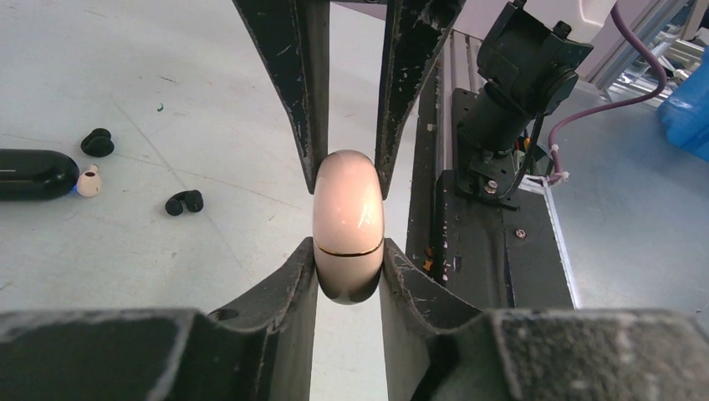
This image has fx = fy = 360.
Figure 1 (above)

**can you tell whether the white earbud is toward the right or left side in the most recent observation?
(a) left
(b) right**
(a)

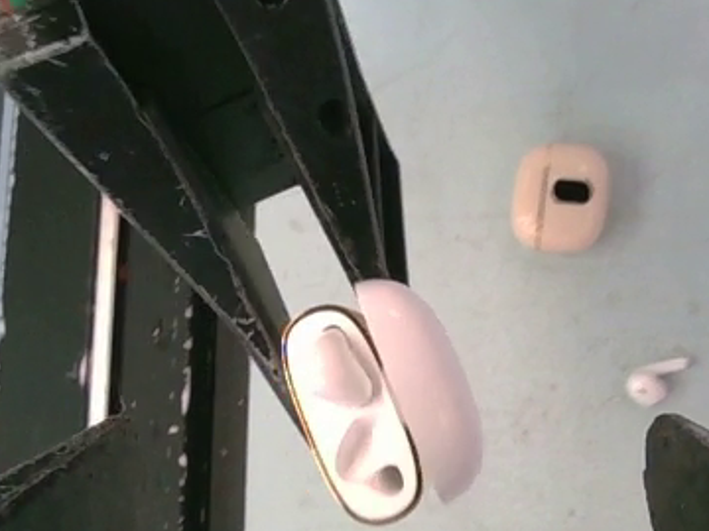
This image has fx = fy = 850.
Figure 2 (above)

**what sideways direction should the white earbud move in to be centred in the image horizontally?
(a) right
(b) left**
(b)

